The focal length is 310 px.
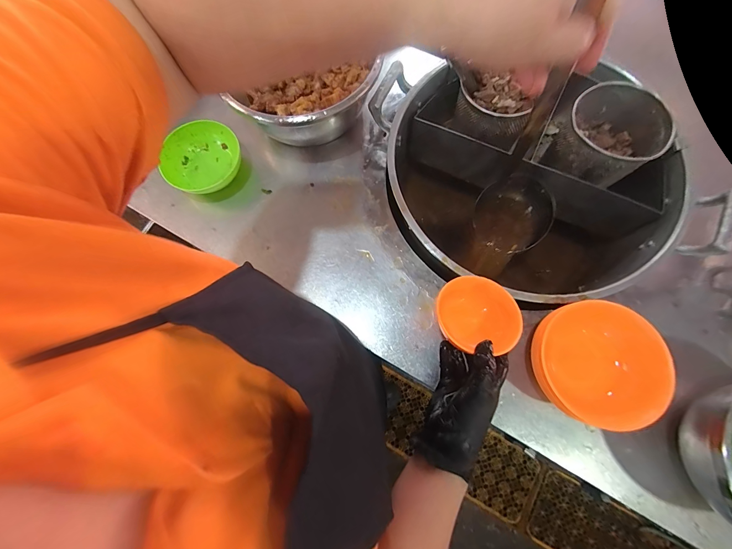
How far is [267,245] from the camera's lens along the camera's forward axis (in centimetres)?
52.2

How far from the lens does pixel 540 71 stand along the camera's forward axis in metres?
0.24

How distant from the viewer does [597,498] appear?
46.22 inches

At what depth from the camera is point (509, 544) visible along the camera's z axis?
50.66 inches

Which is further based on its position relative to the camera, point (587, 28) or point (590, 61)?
point (590, 61)

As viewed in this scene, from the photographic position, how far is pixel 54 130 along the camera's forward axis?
15.7 cm

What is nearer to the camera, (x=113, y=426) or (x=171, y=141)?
(x=113, y=426)

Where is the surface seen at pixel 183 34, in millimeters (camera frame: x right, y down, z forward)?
(-119, -156, 201)

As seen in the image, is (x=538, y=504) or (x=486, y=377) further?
(x=538, y=504)

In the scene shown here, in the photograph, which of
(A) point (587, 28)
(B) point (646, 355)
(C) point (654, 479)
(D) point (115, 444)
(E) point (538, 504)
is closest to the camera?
(D) point (115, 444)

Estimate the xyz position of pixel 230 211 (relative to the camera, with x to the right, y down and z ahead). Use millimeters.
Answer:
(-237, -111, 541)

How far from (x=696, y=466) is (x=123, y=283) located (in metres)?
0.66

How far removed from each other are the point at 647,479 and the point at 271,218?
2.334 ft

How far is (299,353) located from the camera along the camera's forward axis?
0.24 metres

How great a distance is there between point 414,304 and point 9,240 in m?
0.43

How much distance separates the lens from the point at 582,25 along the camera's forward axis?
0.20 meters

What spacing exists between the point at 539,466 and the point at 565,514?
20.2 centimetres

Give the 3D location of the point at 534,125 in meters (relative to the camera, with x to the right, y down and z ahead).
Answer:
(0.179, -0.158, 0.328)

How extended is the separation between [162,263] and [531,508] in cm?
158.7

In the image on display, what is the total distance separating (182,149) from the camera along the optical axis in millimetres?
544

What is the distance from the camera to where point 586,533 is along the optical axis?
1.22 m

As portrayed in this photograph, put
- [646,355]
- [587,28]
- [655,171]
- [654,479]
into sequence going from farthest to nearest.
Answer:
[655,171] > [654,479] > [646,355] > [587,28]

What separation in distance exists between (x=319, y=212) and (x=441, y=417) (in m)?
0.37
